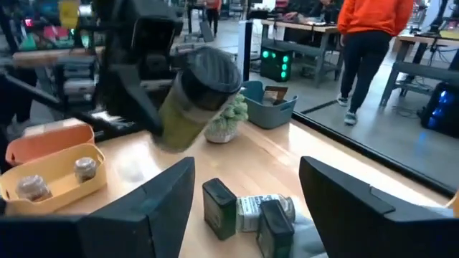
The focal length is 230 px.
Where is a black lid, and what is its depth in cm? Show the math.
Position in the image: (211, 74)
Opposite edges: (188, 55), (228, 97)
Size in the image = √((228 - 188)² + (97 - 55)²) = 58 px
Actual size ≈ 4.3 cm
Distance = focal length × actual size / size in the image = 230 × 4.3 / 58 = 17.1 cm
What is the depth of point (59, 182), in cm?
47.6
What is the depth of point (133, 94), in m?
0.22
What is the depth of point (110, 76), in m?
0.23
